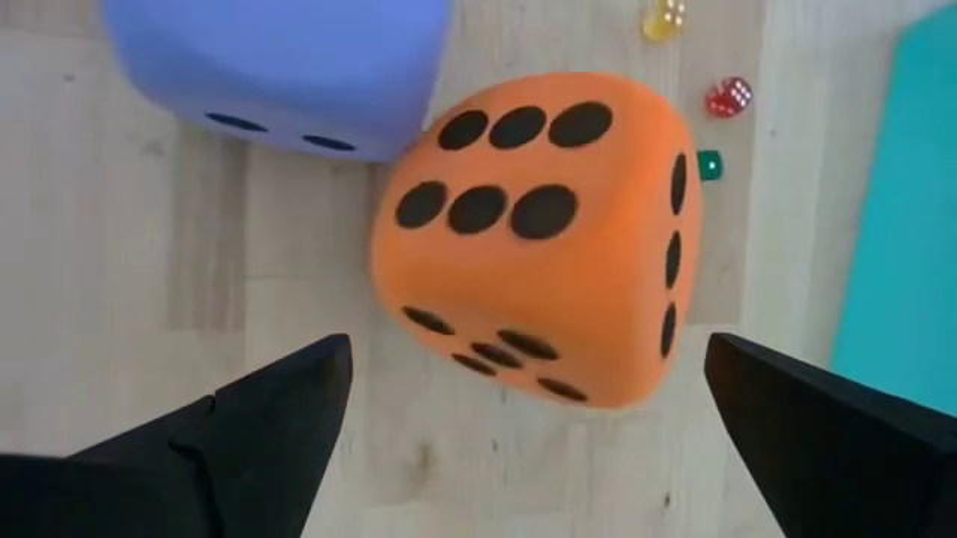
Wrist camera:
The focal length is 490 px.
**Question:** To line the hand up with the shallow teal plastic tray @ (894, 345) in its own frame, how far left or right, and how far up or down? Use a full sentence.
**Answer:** To center the shallow teal plastic tray @ (894, 345) on the tool axis, the gripper moves 0.205 meters right and 0.070 meters down.

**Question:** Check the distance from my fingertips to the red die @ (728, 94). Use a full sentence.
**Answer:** Measured at the fingertips, my distance to the red die @ (728, 94) is 0.194 meters.

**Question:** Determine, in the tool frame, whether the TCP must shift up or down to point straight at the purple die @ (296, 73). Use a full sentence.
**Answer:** In the gripper's own frame, the vertical direction toward the purple die @ (296, 73) is up.

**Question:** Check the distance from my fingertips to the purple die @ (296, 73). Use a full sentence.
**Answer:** Measured at the fingertips, my distance to the purple die @ (296, 73) is 0.084 meters.

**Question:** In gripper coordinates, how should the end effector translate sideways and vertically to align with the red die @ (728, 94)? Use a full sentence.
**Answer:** Aligning the claw with the red die @ (728, 94) in the gripper's frame takes 0.108 meters right and 0.054 meters up.

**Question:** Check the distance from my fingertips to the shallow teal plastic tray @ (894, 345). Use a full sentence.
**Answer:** Measured at the fingertips, my distance to the shallow teal plastic tray @ (894, 345) is 0.251 meters.

